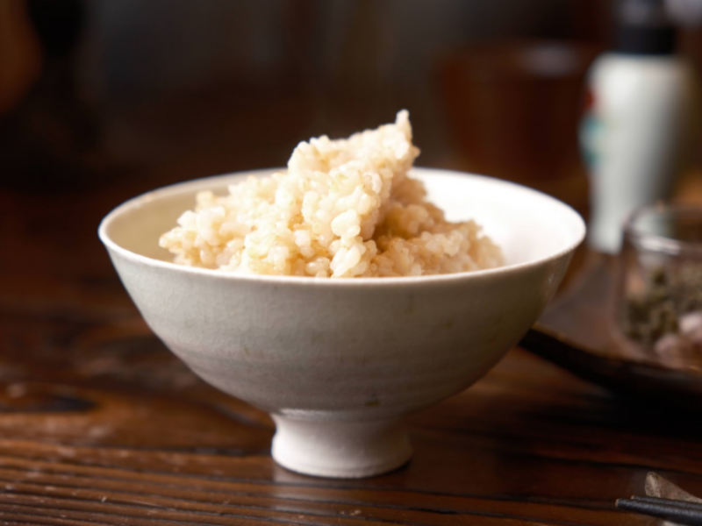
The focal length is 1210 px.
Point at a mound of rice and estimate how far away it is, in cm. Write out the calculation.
Pixel: (331, 216)
Opposite edges: (162, 235), (473, 222)
Span in the image = √((473 − 162)² + (235 − 222)²) = 311 px
True span ≈ 8.1 cm
Depth = focal length × true span / span in the image = 1210 × 8.1 / 311 = 31.5 cm
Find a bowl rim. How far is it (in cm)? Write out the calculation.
Pixel: (329, 282)
Opposite edges: (97, 233), (578, 244)
Span in the image = √((578 − 97)² + (244 − 233)²) = 481 px
True span ≈ 11.8 cm
Depth = focal length × true span / span in the image = 1210 × 11.8 / 481 = 29.7 cm
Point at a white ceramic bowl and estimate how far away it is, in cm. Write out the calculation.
Pixel: (348, 323)
Opposite edges: (159, 337), (545, 305)
Span in the image = √((545 − 159)² + (337 − 305)²) = 387 px
True span ≈ 9.7 cm
Depth = focal length × true span / span in the image = 1210 × 9.7 / 387 = 30.3 cm
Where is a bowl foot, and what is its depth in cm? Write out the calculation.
Pixel: (340, 446)
Opposite edges: (274, 444), (411, 450)
Span in the image = √((411 − 274)² + (450 − 444)²) = 137 px
True span ≈ 3.7 cm
Depth = focal length × true span / span in the image = 1210 × 3.7 / 137 = 32.7 cm
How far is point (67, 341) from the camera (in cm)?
43.2
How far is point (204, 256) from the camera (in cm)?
31.7
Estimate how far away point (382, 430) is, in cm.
32.6
